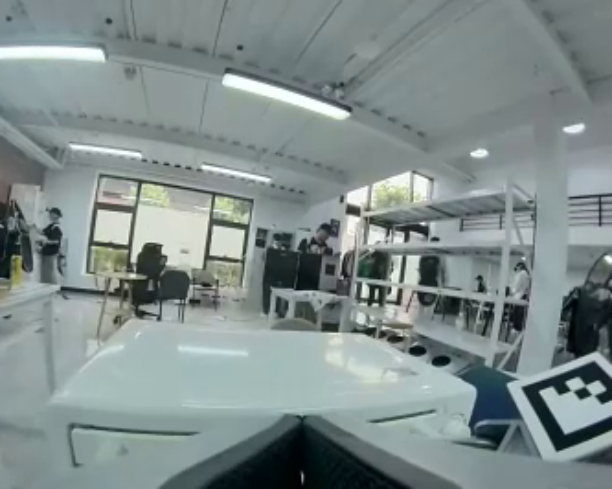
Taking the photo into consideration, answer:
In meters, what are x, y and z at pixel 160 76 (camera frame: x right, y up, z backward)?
(-1.547, 1.865, -2.613)

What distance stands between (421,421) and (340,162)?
475.2 cm

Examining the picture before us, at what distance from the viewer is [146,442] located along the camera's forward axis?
154mm

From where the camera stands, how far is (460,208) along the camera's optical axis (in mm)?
2672

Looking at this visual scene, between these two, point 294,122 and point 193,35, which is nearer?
point 193,35

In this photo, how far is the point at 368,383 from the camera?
0.862 feet

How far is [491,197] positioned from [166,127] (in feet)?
13.98

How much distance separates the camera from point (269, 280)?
327.8 cm

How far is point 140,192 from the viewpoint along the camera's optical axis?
13.937 ft

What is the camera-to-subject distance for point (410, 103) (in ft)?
9.16

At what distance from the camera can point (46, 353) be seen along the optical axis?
1083 millimetres

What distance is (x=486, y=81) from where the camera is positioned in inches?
85.34

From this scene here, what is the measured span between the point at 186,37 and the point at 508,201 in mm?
2972

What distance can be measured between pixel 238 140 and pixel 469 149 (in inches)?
128.17

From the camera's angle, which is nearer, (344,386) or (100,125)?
(344,386)

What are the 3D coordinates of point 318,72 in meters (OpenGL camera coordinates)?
(0.130, 1.685, -2.531)

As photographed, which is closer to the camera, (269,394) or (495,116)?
(269,394)

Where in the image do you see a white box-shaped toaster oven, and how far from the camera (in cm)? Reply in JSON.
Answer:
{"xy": [261, 366], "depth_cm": 27.5}

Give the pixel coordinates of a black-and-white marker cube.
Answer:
(592,409)
